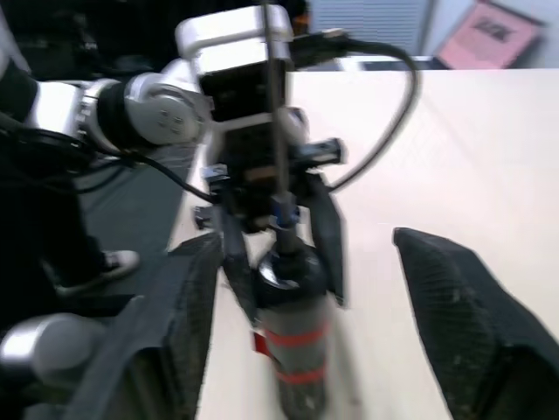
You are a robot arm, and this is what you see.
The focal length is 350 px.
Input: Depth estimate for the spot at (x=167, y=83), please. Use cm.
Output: 23.8 centimeters
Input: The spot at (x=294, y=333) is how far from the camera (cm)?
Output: 16.2 centimeters
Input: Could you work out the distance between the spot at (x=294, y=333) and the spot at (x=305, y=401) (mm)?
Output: 80 millimeters
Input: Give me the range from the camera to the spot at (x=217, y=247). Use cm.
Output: 9.4 centimeters
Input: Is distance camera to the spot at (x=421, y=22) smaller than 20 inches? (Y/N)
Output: N
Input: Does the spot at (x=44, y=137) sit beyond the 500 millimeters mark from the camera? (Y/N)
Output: N
